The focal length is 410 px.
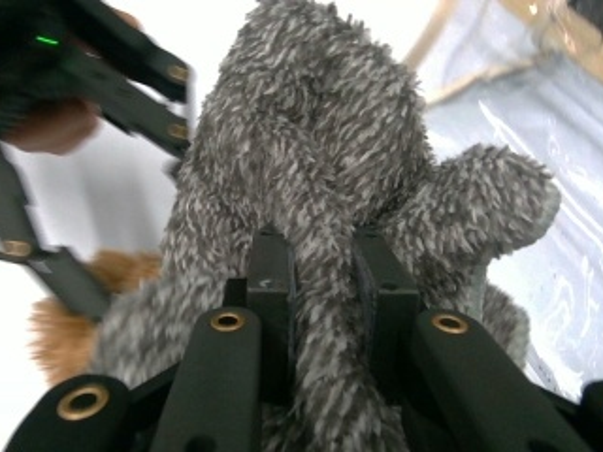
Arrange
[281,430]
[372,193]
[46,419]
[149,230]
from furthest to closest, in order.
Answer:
1. [149,230]
2. [372,193]
3. [281,430]
4. [46,419]

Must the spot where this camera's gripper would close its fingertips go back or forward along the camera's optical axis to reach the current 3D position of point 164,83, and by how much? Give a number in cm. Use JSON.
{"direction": "forward", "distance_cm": 3.7}

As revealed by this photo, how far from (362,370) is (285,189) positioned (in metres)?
0.042

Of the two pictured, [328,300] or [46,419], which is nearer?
[46,419]

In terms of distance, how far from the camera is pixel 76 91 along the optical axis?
142 mm

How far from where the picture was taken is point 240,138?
100mm

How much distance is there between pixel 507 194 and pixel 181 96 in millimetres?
118

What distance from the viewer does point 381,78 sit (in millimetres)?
105

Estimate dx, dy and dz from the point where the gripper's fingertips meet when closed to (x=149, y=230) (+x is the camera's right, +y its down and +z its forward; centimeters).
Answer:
(-9.6, -0.4, 13.8)

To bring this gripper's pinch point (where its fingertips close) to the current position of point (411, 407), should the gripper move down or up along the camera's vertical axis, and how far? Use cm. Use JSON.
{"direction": "down", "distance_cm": 2.5}

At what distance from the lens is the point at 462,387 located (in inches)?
2.21

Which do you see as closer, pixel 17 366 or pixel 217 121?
pixel 217 121

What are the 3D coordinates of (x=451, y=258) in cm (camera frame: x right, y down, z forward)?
(3.3, 0.7, 9.3)

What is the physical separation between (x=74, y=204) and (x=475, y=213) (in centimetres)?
24.8

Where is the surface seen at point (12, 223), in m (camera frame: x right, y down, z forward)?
(-0.094, -0.001, 0.126)

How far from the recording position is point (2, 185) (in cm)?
12.6

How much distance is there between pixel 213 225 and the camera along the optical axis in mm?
100

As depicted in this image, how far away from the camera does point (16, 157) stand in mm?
271

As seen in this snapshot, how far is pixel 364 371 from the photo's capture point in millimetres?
78

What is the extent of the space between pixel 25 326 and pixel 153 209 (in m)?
0.098

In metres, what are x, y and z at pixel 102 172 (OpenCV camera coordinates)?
(-0.135, -0.037, 0.270)

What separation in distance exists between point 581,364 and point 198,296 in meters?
0.226

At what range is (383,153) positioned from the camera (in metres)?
0.100

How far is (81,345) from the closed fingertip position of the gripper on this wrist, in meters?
0.082

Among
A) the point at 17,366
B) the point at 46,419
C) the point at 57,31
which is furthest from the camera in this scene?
the point at 17,366

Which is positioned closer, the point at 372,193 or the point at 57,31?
the point at 372,193

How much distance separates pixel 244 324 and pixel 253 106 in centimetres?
5.7
